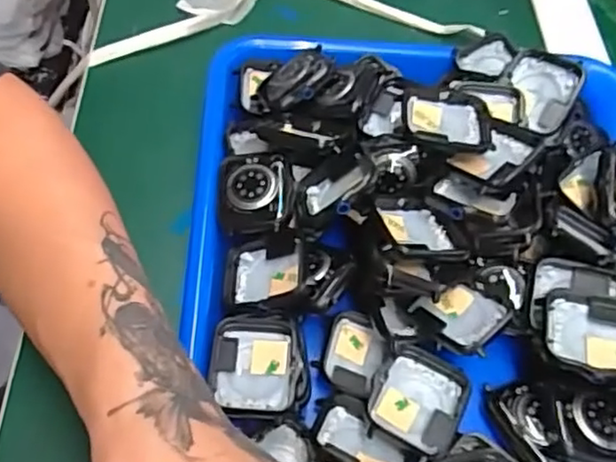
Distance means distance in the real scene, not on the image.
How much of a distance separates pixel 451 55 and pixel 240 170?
0.157m

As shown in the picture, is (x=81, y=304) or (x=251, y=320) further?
(x=251, y=320)

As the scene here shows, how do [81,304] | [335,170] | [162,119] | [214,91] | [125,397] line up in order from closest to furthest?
1. [125,397]
2. [81,304]
3. [335,170]
4. [214,91]
5. [162,119]

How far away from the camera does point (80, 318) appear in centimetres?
22.5

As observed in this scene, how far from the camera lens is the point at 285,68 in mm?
365

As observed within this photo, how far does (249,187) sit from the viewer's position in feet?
1.020

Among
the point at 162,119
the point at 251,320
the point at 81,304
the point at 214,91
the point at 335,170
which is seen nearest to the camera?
the point at 81,304

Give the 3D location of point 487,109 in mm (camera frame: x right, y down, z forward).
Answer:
(92, -63, 338)

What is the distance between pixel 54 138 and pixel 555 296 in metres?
0.240

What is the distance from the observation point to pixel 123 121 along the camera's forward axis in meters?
0.417

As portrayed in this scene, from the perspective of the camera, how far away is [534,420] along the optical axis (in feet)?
0.962

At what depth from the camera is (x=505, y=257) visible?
31.5 cm

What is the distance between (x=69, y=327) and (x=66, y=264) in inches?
0.98

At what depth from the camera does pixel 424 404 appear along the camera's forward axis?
297 mm

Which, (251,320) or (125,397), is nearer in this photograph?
(125,397)

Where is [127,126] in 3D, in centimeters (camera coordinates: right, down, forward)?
(-12.0, -7.0, 41.9)

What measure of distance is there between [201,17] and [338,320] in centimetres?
22.5

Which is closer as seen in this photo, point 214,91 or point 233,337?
point 233,337

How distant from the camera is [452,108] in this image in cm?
33.6

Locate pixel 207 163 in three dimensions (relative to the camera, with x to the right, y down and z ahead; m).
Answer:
(-0.051, -0.035, 0.327)

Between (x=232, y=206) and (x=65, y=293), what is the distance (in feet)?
0.327

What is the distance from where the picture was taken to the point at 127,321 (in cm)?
21.9

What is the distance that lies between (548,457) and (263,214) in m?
0.160
